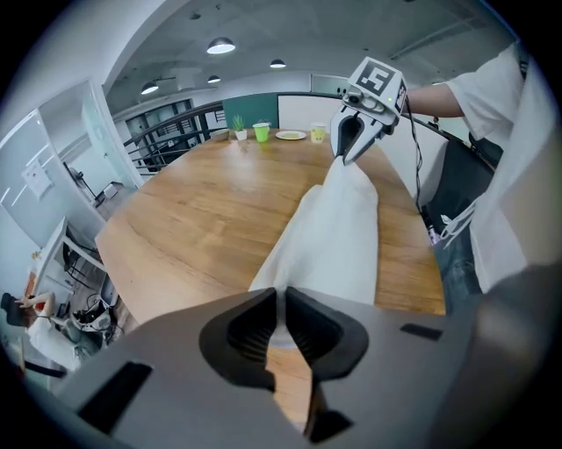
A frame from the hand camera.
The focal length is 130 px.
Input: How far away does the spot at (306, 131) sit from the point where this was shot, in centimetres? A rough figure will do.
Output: 65 cm
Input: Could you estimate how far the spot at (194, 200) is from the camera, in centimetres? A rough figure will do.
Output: 31 cm
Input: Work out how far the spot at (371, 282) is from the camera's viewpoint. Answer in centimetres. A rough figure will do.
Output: 16 cm
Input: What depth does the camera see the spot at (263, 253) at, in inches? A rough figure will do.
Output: 8 in
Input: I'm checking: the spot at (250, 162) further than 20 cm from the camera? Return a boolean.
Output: true
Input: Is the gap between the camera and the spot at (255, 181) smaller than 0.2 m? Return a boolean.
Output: false
